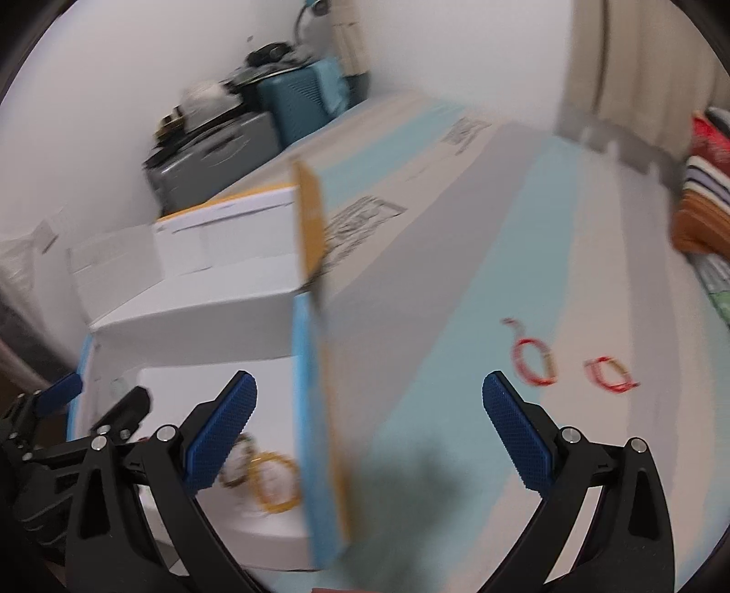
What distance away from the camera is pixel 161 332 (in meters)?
0.27

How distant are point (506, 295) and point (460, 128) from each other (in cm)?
67.3

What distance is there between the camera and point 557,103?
0.65 meters

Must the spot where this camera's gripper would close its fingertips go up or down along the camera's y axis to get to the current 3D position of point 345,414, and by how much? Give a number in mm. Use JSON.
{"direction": "down", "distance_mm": 90}

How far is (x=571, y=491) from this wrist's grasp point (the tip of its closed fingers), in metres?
0.10

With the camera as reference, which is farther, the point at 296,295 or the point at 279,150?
the point at 279,150

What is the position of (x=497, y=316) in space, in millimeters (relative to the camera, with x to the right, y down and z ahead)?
(172, 23, 359)

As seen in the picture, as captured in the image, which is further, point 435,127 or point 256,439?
point 435,127

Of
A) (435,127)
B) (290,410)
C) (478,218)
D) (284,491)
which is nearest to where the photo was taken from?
(284,491)

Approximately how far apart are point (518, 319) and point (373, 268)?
228 mm

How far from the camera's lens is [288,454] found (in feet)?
0.86

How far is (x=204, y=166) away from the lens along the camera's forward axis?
664 millimetres

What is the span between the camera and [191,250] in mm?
439

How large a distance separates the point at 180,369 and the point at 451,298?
15.89 inches

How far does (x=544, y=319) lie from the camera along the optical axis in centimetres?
34.7

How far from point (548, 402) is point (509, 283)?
0.19m

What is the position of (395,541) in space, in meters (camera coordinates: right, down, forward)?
(0.024, 0.237, 0.200)

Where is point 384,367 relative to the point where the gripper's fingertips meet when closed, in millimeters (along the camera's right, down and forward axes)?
(14, 43, 196)

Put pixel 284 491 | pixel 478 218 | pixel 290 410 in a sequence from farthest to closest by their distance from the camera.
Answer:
pixel 478 218 > pixel 290 410 > pixel 284 491

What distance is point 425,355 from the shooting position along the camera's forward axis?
0.33 meters

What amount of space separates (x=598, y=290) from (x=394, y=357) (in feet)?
1.23

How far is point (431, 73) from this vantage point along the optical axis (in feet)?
2.74

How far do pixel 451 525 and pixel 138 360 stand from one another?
46.3cm

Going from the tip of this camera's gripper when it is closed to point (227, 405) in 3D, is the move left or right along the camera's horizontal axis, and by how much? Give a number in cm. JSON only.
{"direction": "left", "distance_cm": 5.0}

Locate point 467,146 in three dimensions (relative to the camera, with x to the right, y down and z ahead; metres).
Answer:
(0.279, -0.448, 0.701)

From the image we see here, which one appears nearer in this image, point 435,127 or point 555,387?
point 555,387

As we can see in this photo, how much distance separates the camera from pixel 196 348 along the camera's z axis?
0.987ft
